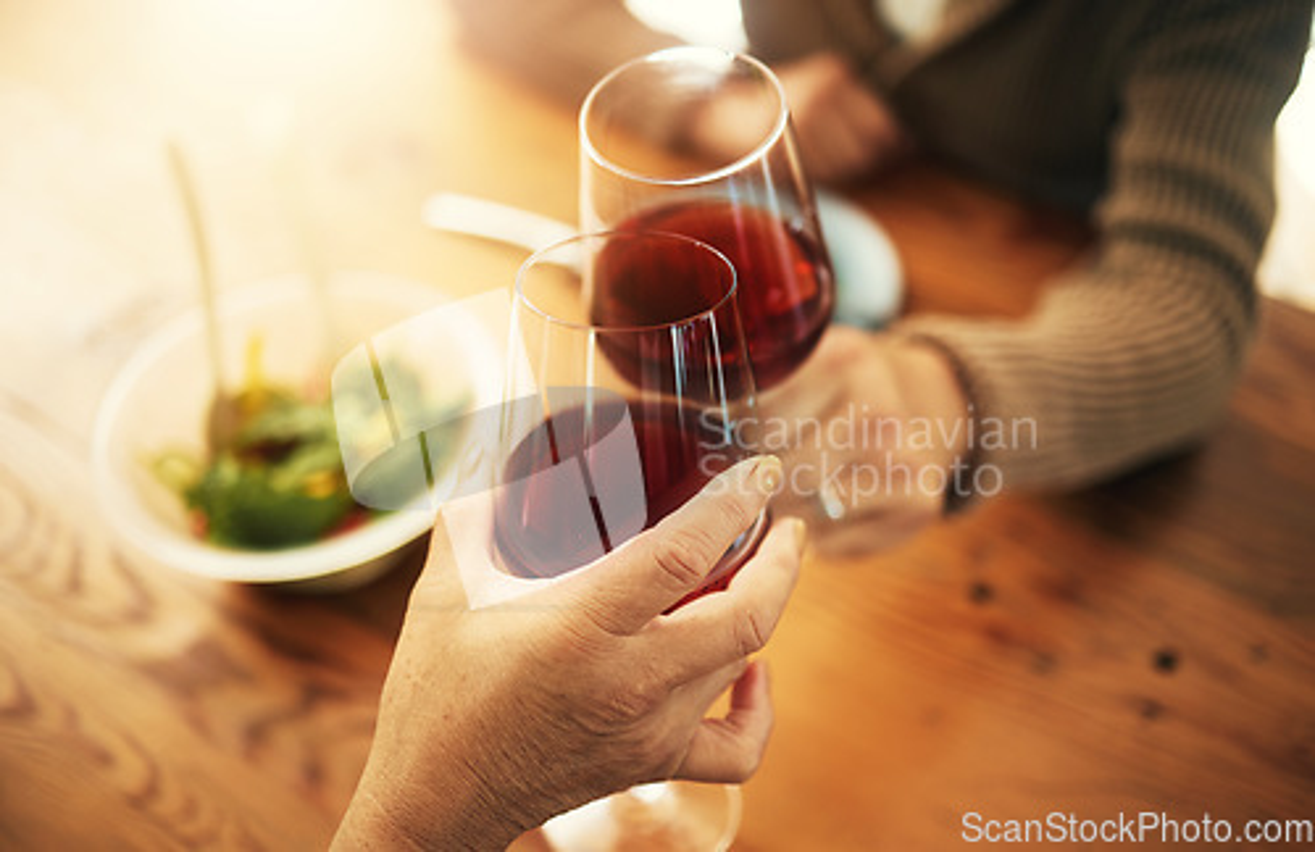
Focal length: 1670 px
the wine glass at (714, 185) measured width (meters) = 0.085
the white bowl at (287, 358) measured width (meters) = 0.195
depth of the wine glass at (714, 185) (meters) = 0.582
